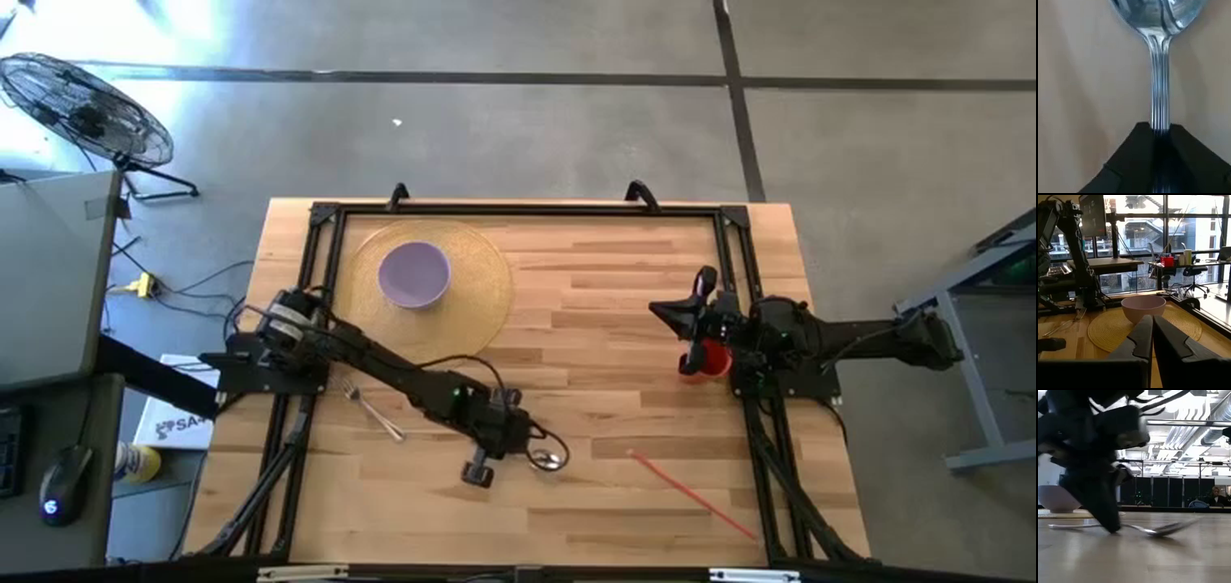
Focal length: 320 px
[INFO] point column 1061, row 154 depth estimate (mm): 102
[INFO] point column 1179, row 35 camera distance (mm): 105
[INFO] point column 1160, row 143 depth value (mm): 101
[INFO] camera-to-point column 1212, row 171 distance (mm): 74
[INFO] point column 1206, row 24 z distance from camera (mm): 107
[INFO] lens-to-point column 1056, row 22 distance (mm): 103
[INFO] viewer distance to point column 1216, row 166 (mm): 76
